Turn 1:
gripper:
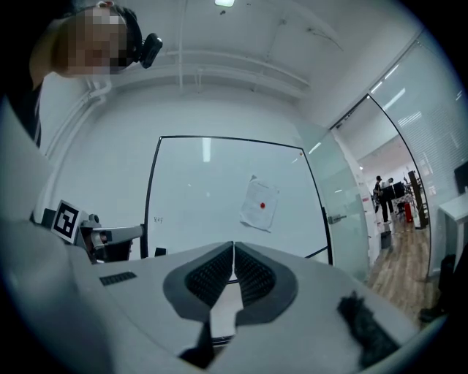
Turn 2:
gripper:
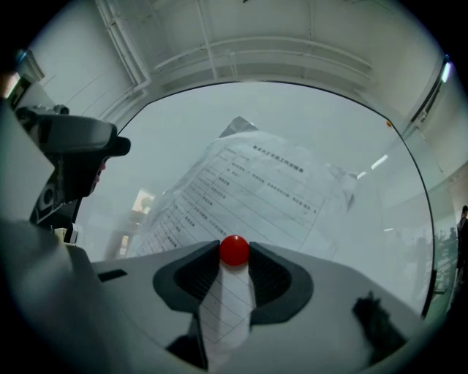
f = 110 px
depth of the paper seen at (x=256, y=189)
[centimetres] 13.1 centimeters
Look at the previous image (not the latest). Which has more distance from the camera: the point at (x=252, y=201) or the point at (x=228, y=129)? the point at (x=228, y=129)
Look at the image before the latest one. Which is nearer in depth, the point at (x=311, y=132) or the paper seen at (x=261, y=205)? the paper seen at (x=261, y=205)
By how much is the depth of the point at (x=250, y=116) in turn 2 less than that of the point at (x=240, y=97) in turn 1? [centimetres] 139.3 centimeters
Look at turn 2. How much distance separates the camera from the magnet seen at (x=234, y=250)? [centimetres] 9.9 centimeters
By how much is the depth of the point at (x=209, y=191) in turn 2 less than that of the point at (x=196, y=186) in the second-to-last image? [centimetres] 43.9 centimeters
